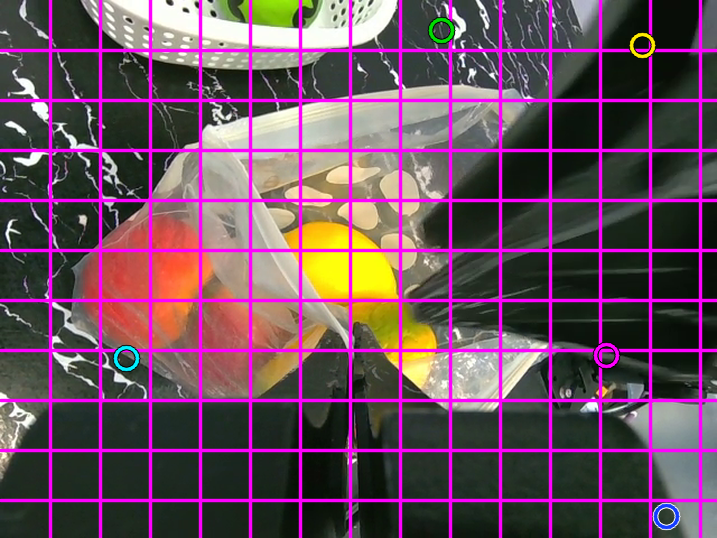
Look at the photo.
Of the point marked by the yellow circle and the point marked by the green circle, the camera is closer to the point marked by the yellow circle.
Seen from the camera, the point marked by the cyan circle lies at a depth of 29.2 centimeters.
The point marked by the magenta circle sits 12.1 centimeters from the camera.
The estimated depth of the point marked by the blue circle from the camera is 3.0 centimeters.
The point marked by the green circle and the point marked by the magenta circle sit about 46.7 centimeters from each other.
